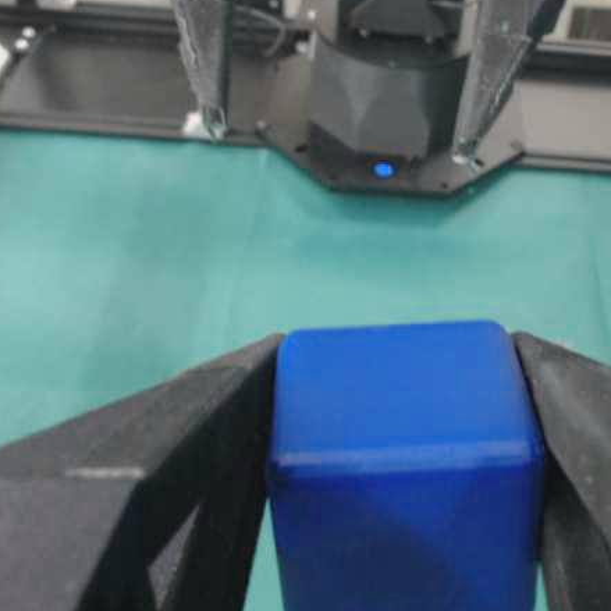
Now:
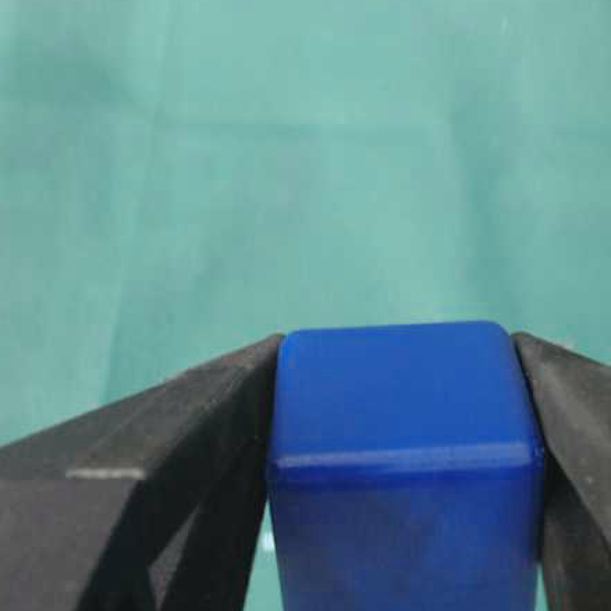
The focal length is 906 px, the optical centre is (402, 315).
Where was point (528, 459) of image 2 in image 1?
moved
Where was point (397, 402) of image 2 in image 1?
moved
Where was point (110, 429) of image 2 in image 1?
on the gripper
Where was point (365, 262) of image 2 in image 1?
hidden
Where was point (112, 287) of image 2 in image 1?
hidden
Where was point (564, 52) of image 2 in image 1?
hidden
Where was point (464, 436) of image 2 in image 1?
moved
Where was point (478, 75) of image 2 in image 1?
hidden
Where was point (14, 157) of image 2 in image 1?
hidden
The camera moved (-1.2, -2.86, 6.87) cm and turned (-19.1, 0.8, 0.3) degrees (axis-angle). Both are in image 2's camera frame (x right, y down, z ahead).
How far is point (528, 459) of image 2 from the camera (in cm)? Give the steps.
In image 1: it moved, so can't triangulate
Depth by eye ≈ 12.2 cm
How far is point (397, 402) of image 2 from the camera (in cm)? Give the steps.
In image 1: it moved, so can't triangulate
Depth by eye ≈ 12.8 cm
